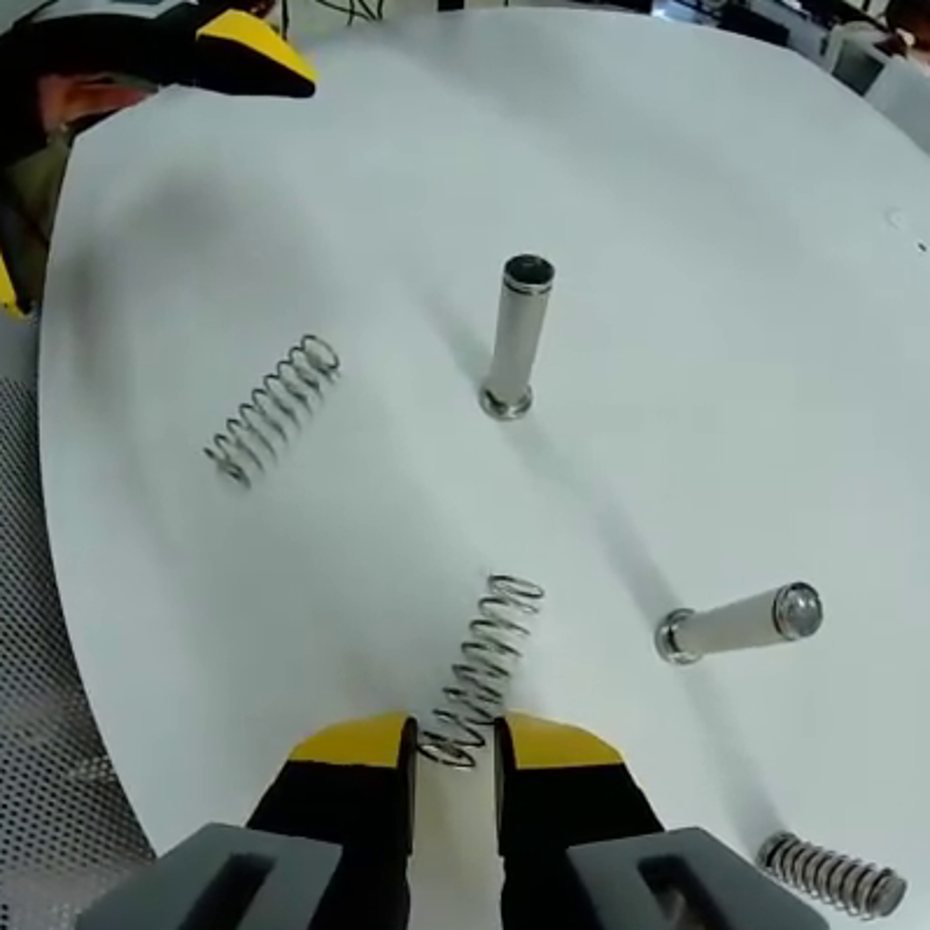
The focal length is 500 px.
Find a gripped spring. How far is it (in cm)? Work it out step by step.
Position in the image: (488, 642)
Edge pixels: (456, 659), (509, 685)
Size in the image = √((509 − 456)² + (685 − 659)²) = 59 px
Physical size ≈ 1.6 cm
Depth = focal length × physical size ÷ size in the image = 500 × 1.6 ÷ 59 = 13.6 cm
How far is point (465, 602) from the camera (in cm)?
13.5
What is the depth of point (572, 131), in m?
0.224
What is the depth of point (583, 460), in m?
0.150
